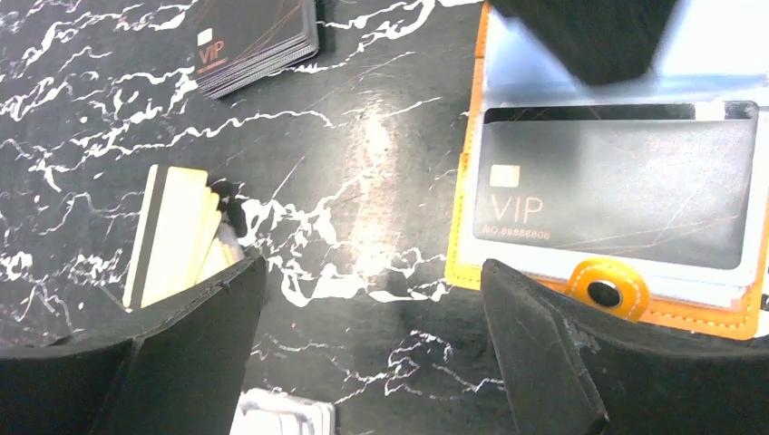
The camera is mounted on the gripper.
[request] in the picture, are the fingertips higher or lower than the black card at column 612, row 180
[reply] lower
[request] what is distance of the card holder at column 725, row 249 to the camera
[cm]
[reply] around 12.4 centimetres
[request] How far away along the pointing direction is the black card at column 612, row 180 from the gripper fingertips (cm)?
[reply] around 1.8 centimetres
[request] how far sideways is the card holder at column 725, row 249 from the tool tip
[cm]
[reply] right 11.3 centimetres
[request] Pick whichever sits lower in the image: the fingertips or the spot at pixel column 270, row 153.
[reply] the fingertips
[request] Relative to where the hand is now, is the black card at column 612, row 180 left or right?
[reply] right
